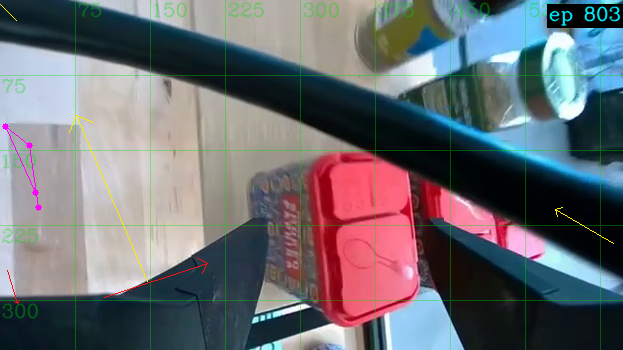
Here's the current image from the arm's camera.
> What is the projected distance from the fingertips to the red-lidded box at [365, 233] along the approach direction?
0.8 cm.
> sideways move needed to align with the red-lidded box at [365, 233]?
Right by 0.8 cm.
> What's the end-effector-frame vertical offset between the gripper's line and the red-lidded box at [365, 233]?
Down by 0.6 cm.
